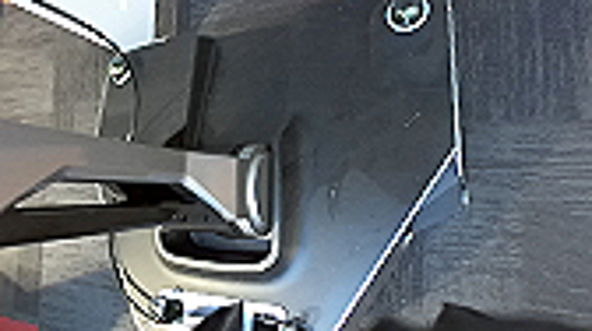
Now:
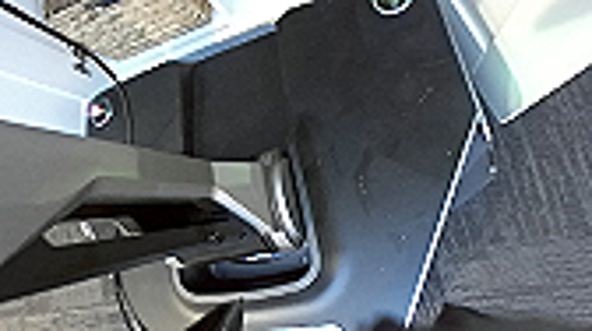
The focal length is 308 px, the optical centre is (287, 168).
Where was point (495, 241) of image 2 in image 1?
[465, 265]
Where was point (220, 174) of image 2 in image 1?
[192, 165]
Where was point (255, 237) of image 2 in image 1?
[220, 222]
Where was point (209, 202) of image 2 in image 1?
[180, 187]
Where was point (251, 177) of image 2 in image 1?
[224, 170]
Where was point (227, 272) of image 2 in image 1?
[204, 241]
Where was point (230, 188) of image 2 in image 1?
[201, 177]
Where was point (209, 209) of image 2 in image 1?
[181, 192]
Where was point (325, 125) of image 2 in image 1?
[315, 127]
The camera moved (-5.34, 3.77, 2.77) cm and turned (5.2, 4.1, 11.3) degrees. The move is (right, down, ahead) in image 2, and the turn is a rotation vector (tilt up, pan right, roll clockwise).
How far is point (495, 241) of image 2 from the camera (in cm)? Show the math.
Same point in image 1: (465, 265)
Lens distortion: small
With the camera's turn undone = (465, 265) rotated by (-5.2, -4.1, -11.3) degrees = (459, 257)
Disparity in x = 459 - 495 = -36 px
Pixels from centre = 459 - 287 = 172 px
Depth = (focal length · move right - pixels from centre · move ahead) / disparity = (308 · (-5.34) - 172 · 2.77) / (-36) = (-1644.72 - 476.44) / (-36) = -2121.16 / (-36) = 58.9 cm
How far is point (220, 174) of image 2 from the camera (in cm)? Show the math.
Same point in image 1: (192, 165)
Lens distortion: small
With the camera's turn undone = (192, 165) rotated by (-5.2, -4.1, -11.3) degrees = (171, 215)
Disparity in x = 171 - 220 = -49 px
Pixels from centre = 171 - 287 = -116 px
Depth = (focal length · move right - pixels from centre · move ahead) / disparity = (308 · (-5.34) - (-116) · 2.77) / (-49) = (-1644.72 - (-321.32)) / (-49) = -1323.4 / (-49) = 27.0 cm
